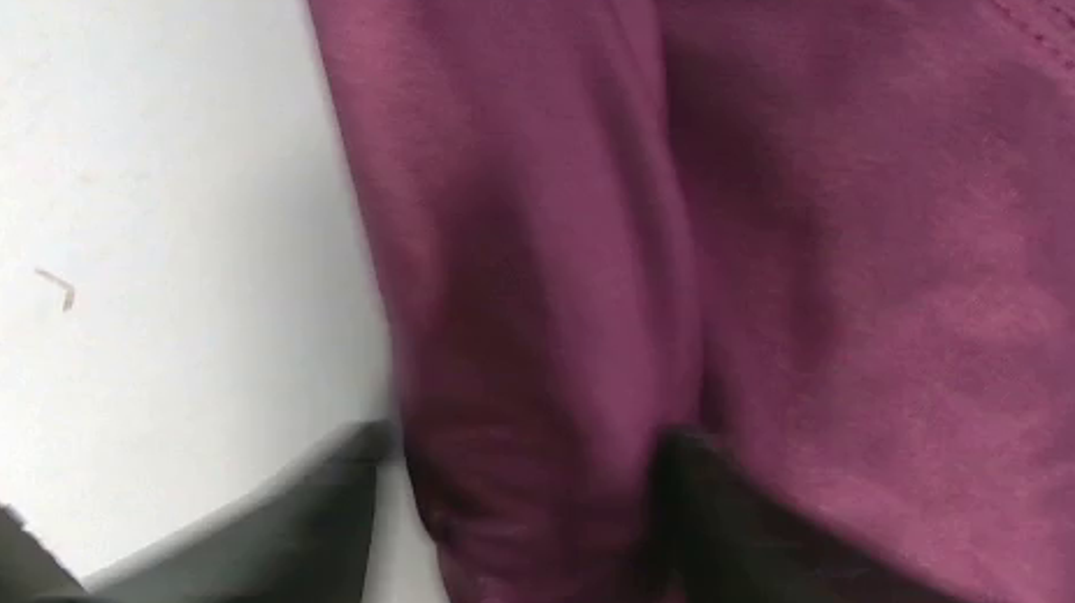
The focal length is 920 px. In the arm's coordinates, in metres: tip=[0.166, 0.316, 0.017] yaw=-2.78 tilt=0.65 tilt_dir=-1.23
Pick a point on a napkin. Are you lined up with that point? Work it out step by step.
Napkin: pixel (890, 244)
Spot straight below the gripper: (513, 432)
Gap right in the image ~ 0.064 m
Gap up in the image ~ 0.029 m
Image right, in the arm's axes = (cos(yaw), sin(yaw)) = (cos(-2.78), sin(-2.78)) = (-0.935, -0.354)
Image up, in the arm's axes = (-sin(yaw), cos(yaw)) = (0.354, -0.935)
Move = gap right * image right + gap up * image up = 0.064 * (-0.935, -0.354) + 0.029 * (0.354, -0.935) = (-0.050, -0.050) m
Goal = tip + move = (0.166, 0.316) + (-0.050, -0.050) = (0.116, 0.266) m
Distance to move = sqrt((-0.050)**2 + (-0.050)**2) = 0.071 m
Lined up (within 0.02 m)? 0.071 >= 0.02, so no
